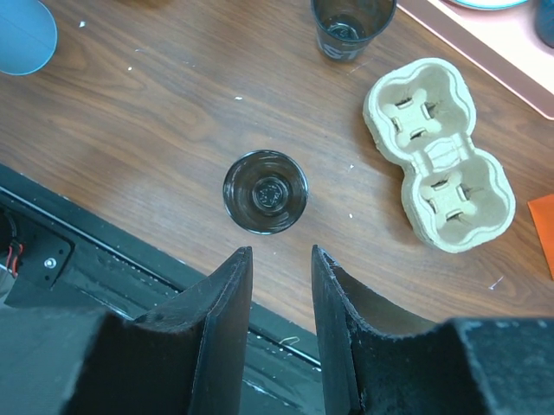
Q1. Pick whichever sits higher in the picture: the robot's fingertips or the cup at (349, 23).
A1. the cup at (349, 23)

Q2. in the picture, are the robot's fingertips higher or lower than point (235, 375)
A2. higher

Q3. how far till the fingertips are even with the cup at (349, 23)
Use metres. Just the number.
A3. 0.386

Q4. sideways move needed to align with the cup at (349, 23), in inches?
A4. 3.4 to the right

